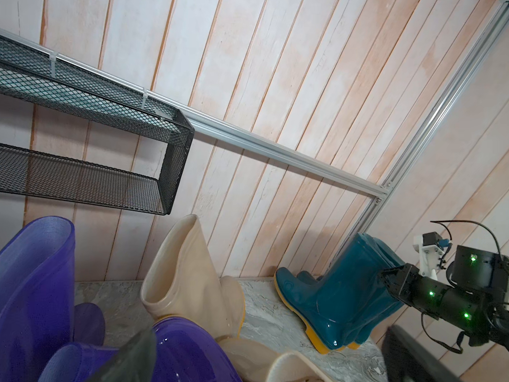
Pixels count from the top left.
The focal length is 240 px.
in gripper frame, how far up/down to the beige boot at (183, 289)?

Down: 144mm.

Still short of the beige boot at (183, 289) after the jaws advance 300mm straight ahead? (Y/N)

N.

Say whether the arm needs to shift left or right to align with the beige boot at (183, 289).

left

